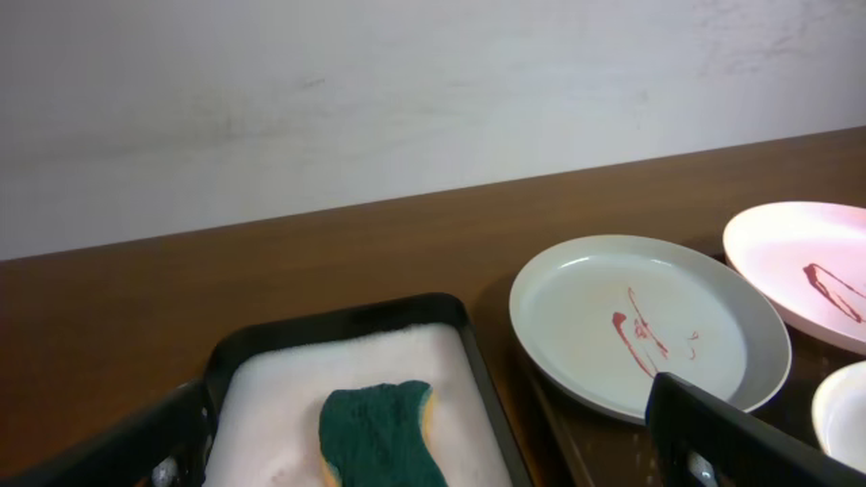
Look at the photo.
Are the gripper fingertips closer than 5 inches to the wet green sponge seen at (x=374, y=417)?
Nope
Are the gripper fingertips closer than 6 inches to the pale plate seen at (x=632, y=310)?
Nope
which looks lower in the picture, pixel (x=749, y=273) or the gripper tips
The gripper tips
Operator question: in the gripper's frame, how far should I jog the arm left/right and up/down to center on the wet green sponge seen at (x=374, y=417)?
Left by 1.4 inches and down by 5.4 inches
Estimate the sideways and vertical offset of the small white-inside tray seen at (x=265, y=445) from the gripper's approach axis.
Left by 4.1 inches and down by 6.2 inches
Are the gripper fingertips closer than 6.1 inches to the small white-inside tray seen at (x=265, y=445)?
Nope
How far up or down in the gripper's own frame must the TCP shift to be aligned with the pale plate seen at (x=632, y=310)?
Down by 5.1 inches
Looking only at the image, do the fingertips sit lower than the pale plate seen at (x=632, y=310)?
Yep
